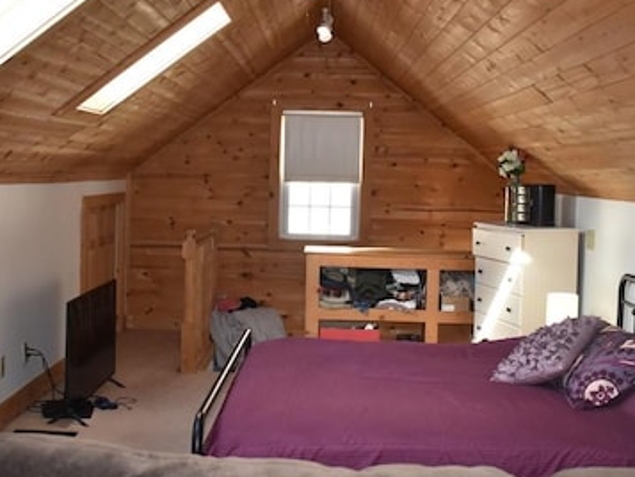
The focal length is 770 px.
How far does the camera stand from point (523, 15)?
124 inches

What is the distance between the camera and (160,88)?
512cm

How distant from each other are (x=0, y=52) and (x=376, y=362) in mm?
2199

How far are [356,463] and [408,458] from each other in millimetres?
184

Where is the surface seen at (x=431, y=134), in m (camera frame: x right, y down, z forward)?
(1.05, -0.96, 7.16)

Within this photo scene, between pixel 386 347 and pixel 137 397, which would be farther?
pixel 137 397

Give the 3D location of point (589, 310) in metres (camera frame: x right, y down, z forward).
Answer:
(1.82, 0.48, 5.23)

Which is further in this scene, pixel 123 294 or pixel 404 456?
pixel 123 294

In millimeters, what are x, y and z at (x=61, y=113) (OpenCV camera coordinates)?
(-1368, -669, 4091)

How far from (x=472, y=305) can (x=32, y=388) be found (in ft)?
11.3

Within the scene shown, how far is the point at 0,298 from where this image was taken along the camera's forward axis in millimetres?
4657

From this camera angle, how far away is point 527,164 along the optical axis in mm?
5850

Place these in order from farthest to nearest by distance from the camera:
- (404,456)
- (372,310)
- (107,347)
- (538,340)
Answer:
(372,310) → (107,347) → (538,340) → (404,456)

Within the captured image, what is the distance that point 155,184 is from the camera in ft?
24.0

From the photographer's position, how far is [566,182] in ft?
18.0

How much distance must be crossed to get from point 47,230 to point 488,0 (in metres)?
3.55

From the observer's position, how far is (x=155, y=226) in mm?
7348

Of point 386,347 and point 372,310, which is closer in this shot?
point 386,347

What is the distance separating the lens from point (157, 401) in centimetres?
525

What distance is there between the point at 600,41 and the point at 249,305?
14.6ft

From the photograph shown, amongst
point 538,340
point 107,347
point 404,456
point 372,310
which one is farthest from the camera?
point 372,310

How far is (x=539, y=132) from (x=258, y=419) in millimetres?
2736

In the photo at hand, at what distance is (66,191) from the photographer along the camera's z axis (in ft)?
19.2
